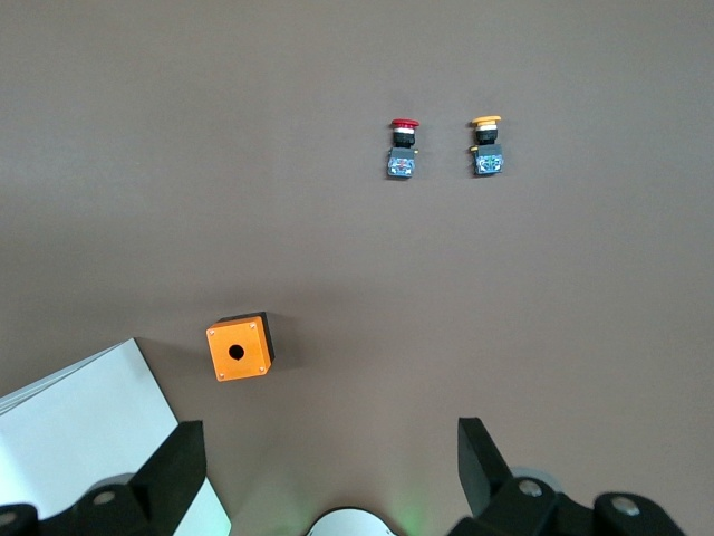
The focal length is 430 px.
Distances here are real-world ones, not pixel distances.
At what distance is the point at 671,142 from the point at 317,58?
1.697 feet

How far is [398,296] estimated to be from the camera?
0.650 meters

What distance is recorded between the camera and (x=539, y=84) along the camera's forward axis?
60.2cm

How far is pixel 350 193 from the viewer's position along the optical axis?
628mm

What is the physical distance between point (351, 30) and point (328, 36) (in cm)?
3.3

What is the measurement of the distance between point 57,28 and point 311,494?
0.790 metres

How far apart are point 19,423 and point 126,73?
1.539 ft

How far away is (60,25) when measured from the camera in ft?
1.962

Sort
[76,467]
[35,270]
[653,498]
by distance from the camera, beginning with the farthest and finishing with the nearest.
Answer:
[653,498] > [35,270] > [76,467]

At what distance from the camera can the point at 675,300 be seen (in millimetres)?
646

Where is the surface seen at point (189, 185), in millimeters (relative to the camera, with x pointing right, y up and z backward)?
(-249, 123, -629)

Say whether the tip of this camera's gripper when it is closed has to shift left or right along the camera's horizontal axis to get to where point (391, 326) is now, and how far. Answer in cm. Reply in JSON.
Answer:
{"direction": "right", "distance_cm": 5.9}

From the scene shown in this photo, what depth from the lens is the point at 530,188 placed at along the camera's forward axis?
2.047ft

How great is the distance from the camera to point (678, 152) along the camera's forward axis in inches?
24.16

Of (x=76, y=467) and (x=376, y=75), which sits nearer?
(x=76, y=467)

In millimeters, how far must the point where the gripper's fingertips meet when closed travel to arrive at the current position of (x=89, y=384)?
488

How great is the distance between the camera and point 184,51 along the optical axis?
0.602 metres

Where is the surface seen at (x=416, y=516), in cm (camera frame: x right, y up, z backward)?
(9.4, -40.5, -70.4)

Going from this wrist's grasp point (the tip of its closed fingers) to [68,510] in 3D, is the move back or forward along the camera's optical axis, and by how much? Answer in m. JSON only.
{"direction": "back", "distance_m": 0.058}

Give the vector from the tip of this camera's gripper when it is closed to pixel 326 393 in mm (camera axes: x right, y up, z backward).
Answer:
(-41, -134, -511)

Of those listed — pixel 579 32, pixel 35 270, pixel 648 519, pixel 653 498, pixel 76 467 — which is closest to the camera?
pixel 648 519

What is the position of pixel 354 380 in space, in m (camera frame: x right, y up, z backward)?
(-0.008, -0.171, -0.671)

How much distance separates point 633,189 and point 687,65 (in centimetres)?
18.0

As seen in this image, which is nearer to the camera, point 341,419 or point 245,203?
point 245,203

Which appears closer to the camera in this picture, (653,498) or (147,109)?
(147,109)

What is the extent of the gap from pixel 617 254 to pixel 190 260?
637 mm

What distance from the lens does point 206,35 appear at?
598mm
